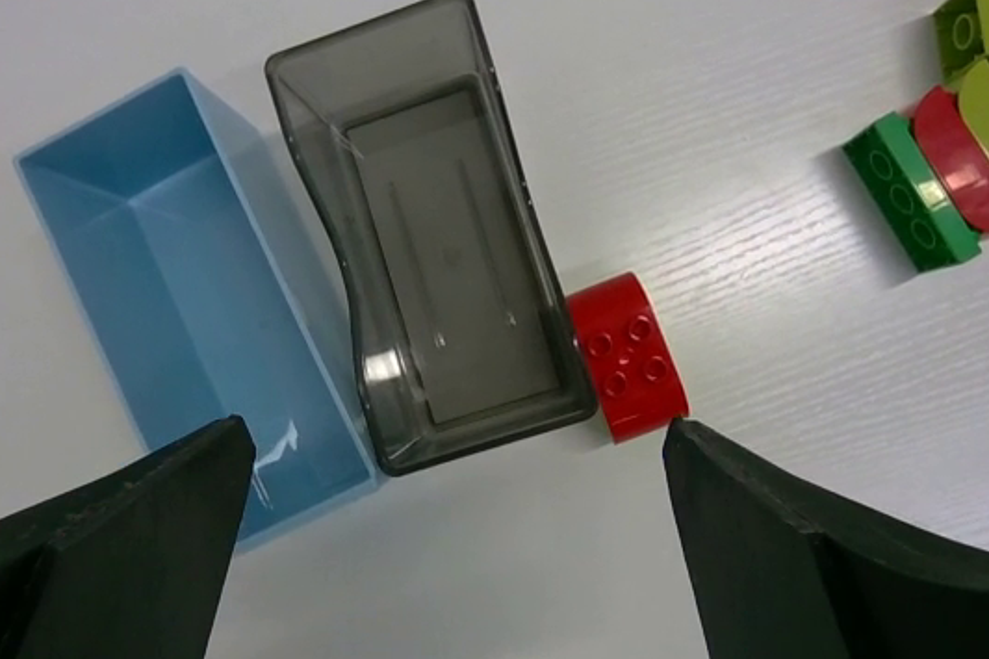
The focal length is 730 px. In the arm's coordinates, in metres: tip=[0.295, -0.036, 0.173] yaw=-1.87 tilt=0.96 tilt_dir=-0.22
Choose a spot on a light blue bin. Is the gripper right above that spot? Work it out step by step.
Light blue bin: pixel (206, 296)
Spot straight below the gripper: (506, 419)
Gap right in the picture ≈ -0.137 m
Gap up in the picture ≈ 0.055 m
Picture right, in the arm's axes = (cos(yaw), sin(yaw)) = (cos(-1.87), sin(-1.87)) = (-0.295, -0.956)
Picture up, in the arm's axes = (-sin(yaw), cos(yaw)) = (0.956, -0.295)
Move = gap right × picture right + gap up × picture up = -0.137 × (-0.295, -0.956) + 0.055 × (0.956, -0.295) = (0.093, 0.115) m
New position = tip + move = (0.295, -0.036) + (0.093, 0.115) = (0.388, 0.079) m
Length of the move = √(0.093² + 0.115²) = 0.148 m
Lined up (within 0.02 m)? 0.148 ≥ 0.02, so no
